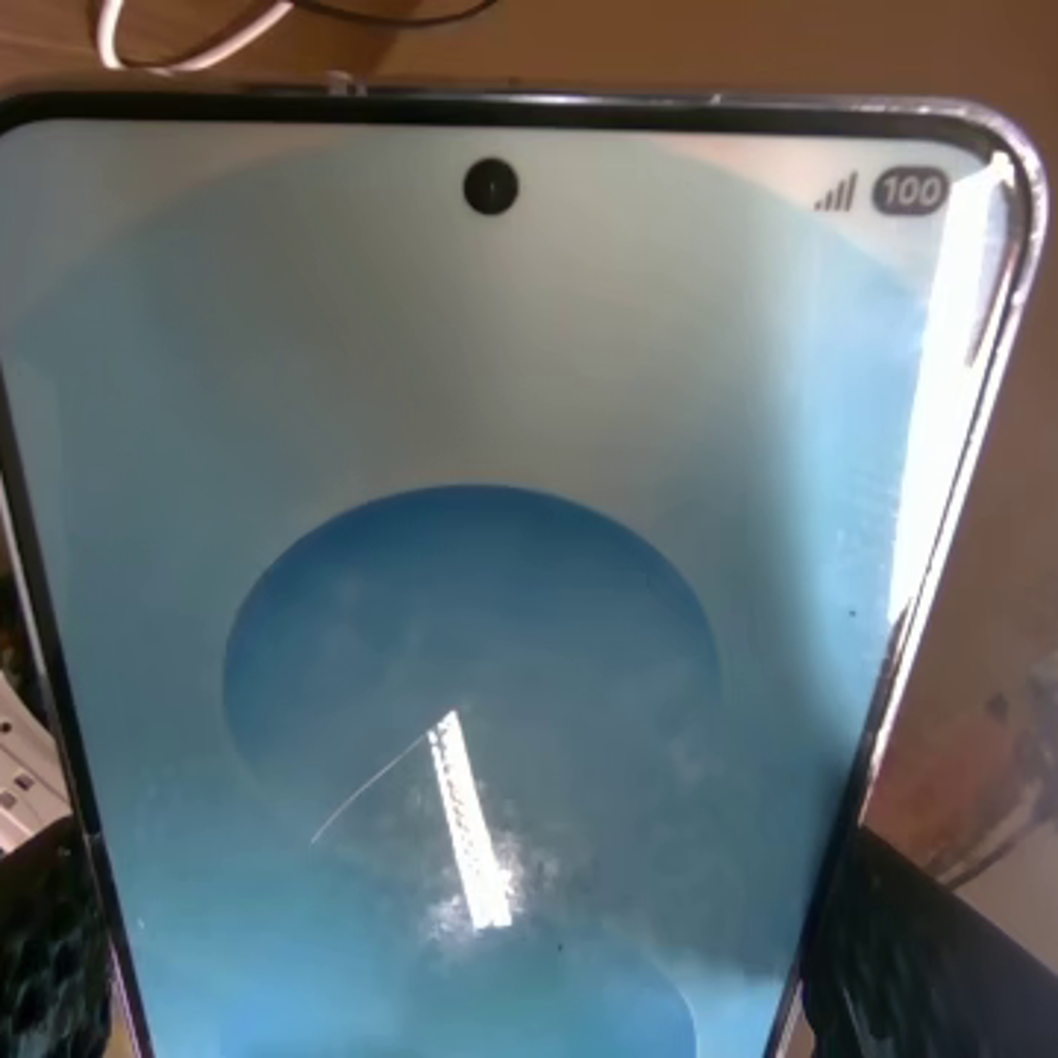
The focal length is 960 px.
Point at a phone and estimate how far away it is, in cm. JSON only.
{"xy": [483, 383], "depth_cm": 6.4}
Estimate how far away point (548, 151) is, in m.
0.057
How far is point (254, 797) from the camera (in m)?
0.080
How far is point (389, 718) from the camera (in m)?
0.077
